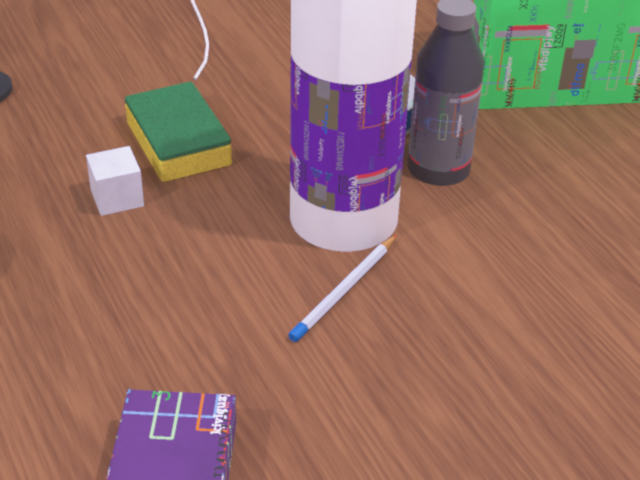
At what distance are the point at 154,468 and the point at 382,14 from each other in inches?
13.03

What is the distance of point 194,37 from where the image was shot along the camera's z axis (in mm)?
1139

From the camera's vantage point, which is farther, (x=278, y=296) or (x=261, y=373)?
(x=278, y=296)

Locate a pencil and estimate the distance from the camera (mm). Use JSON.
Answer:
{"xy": [339, 291], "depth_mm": 851}

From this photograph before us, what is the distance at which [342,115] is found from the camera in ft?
2.674

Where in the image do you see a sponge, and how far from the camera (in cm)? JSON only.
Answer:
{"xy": [178, 131], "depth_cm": 96.8}

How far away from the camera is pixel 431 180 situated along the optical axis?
0.963m

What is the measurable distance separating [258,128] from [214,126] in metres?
0.060

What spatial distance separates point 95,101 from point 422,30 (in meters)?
0.340

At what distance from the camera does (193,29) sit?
1151 mm

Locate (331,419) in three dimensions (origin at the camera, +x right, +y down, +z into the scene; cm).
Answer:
(0.8, 12.1, 76.8)

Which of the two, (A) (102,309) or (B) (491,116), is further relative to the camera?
(B) (491,116)

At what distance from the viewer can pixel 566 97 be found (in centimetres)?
105.3

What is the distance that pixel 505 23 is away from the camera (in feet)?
3.264

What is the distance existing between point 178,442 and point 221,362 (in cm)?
10.2

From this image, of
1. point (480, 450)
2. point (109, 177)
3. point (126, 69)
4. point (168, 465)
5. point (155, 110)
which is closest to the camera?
point (168, 465)

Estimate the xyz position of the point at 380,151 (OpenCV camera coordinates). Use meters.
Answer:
(0.045, -0.065, 0.843)

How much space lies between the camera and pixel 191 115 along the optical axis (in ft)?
3.235

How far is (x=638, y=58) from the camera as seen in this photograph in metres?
1.033
